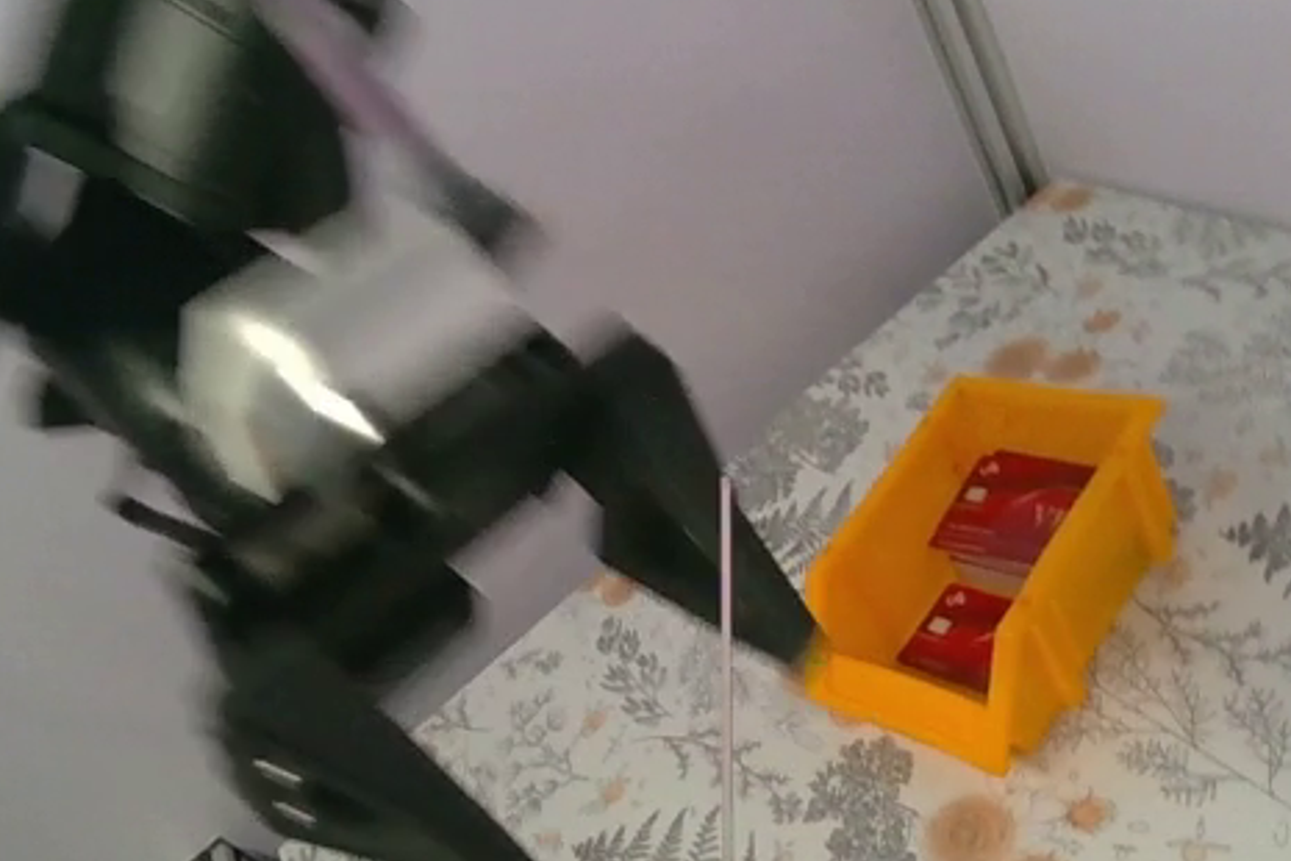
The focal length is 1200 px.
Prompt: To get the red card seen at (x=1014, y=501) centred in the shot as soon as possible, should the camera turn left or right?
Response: right

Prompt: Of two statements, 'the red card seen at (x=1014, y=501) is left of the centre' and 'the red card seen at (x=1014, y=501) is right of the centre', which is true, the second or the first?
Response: the second

